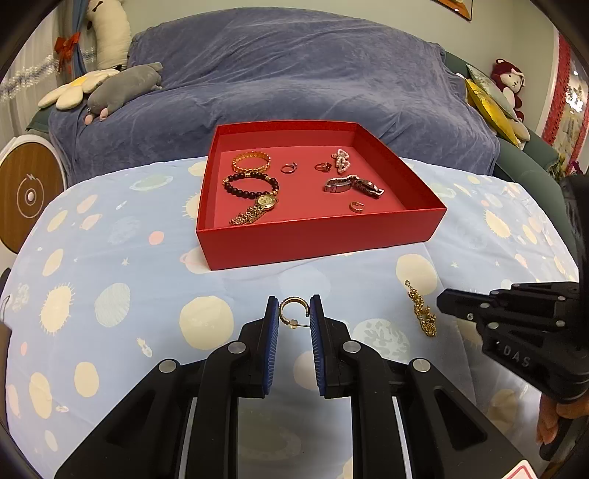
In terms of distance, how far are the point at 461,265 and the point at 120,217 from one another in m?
0.429

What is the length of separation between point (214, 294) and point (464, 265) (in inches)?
10.68

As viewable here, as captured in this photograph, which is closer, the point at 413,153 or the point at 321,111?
the point at 321,111

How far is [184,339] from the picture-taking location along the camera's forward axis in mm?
152

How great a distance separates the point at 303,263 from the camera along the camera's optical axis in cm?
20.8

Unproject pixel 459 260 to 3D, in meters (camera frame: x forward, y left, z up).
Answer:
(0.222, -0.196, -0.015)

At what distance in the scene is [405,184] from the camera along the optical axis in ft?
0.861

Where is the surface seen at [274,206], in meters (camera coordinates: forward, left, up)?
(0.257, 0.024, 0.047)

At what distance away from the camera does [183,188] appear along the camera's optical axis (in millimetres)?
274

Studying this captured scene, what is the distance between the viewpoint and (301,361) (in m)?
0.150

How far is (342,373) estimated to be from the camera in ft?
0.228

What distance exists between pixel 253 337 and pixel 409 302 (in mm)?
156

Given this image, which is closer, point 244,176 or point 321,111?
point 244,176

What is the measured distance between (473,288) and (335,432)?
0.207m

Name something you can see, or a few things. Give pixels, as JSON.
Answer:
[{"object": "hoop earring", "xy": [291, 313]}]

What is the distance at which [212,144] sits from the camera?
0.258 meters

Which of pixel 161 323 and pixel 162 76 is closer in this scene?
pixel 161 323

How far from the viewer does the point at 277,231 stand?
175mm
